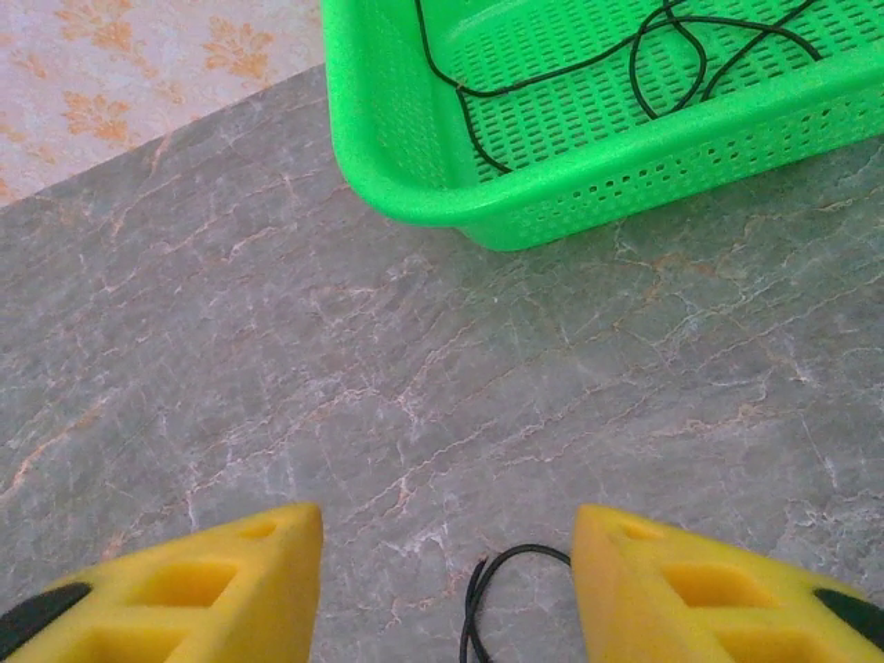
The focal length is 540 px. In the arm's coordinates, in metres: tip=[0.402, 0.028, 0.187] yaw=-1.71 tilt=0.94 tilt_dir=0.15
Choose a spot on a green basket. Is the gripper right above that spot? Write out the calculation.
Green basket: at (594, 162)
Spot straight below the gripper: (587, 555)
Offset right in the picture ≈ 0.030 m
Offset up in the picture ≈ 0.129 m
Picture right, in the arm's axes = (cos(yaw), sin(yaw)) = (cos(-1.71), sin(-1.71)) = (-0.139, -0.990)
Picture up, in the arm's axes = (-sin(yaw), cos(yaw)) = (0.990, -0.139)
Move = offset right · picture right + offset up · picture up = 0.030 · (-0.139, -0.990) + 0.129 · (0.990, -0.139) = (0.124, -0.048) m
New position = tip + move = (0.402, 0.028) + (0.124, -0.048) = (0.526, -0.020) m
Distance to move = √(0.124² + (-0.048)²) = 0.133 m
Lined up (within 0.02 m)? 0.133 ≥ 0.02, so no
